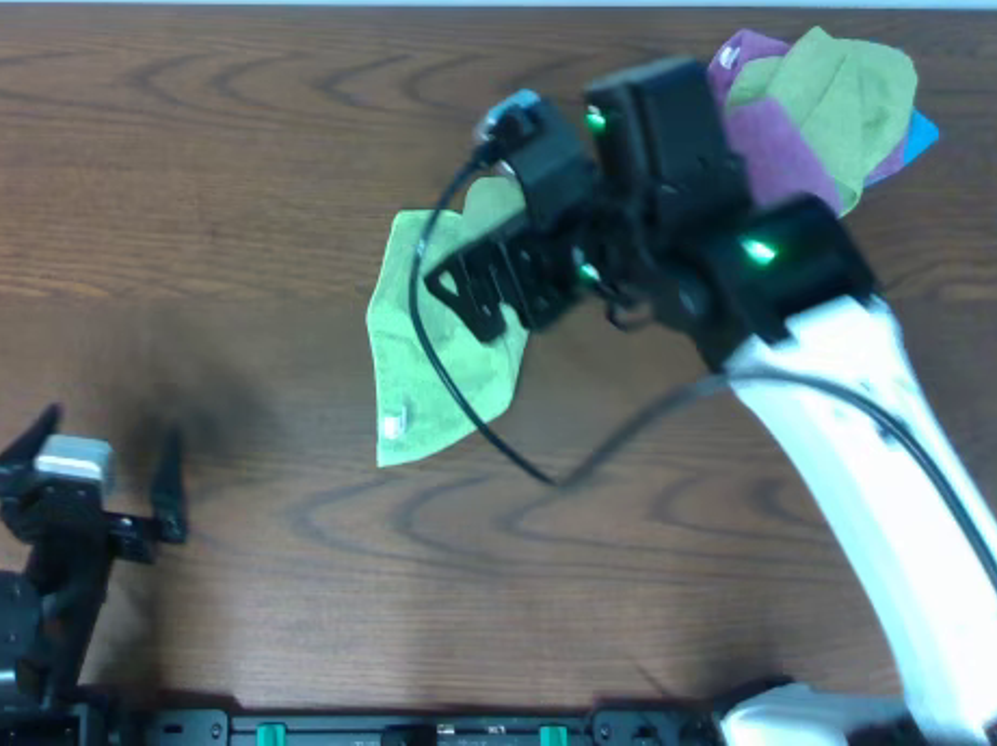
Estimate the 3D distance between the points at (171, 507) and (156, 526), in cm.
3.1
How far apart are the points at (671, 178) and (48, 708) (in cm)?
47.5
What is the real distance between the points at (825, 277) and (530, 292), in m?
0.189
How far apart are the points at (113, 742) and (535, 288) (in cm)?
43.0
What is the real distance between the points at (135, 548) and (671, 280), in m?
0.426
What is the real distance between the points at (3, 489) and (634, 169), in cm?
47.4
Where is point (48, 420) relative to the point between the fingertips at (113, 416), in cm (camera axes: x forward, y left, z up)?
-0.9, 4.6, -0.3
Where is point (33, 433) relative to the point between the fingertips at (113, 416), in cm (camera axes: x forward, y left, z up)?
-3.3, 4.9, -1.1
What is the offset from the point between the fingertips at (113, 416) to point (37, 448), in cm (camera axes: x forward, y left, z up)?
-0.8, 5.5, -2.4
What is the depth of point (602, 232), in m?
0.559
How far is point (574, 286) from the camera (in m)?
0.592
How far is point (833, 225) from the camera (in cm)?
45.6
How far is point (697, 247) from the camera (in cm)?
45.5
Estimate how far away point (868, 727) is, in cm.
47.2
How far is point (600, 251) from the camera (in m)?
0.567
